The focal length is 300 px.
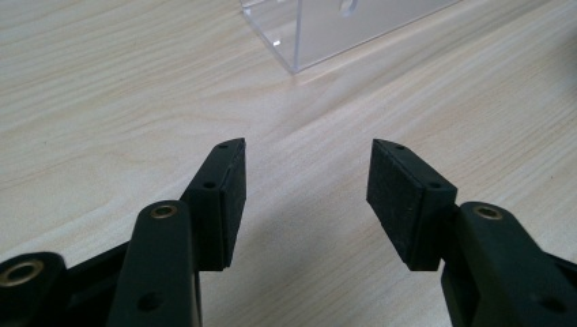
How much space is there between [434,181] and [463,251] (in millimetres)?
18

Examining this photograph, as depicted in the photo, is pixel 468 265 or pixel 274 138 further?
pixel 274 138

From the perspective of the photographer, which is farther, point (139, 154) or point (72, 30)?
point (72, 30)

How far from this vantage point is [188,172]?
13.6 centimetres

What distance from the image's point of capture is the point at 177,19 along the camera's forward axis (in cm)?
18.2

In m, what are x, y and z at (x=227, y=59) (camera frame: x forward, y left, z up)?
(0.169, 0.035, 0.060)

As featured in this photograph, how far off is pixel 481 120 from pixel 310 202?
0.104 m

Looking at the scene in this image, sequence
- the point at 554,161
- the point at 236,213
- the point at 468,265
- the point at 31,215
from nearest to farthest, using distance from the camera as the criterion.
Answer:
1. the point at 468,265
2. the point at 236,213
3. the point at 31,215
4. the point at 554,161

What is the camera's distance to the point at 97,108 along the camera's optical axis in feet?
0.490

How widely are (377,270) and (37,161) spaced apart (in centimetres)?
15.9

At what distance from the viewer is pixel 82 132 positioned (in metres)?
0.143

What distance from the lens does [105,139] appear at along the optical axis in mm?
142

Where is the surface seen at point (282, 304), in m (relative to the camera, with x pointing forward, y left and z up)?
(0.112, 0.002, -0.054)

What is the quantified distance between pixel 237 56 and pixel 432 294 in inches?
6.00

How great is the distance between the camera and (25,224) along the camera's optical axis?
0.399 feet

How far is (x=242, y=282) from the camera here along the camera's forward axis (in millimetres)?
115

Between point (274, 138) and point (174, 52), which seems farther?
point (174, 52)

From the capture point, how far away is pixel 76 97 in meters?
0.152

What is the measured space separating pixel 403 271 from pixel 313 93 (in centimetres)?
9.7

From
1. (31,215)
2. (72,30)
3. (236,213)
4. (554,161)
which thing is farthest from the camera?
(72,30)

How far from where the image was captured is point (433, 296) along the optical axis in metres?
0.116

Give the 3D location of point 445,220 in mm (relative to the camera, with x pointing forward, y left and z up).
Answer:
(75, -40, -14)

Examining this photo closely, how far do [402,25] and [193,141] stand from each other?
148mm
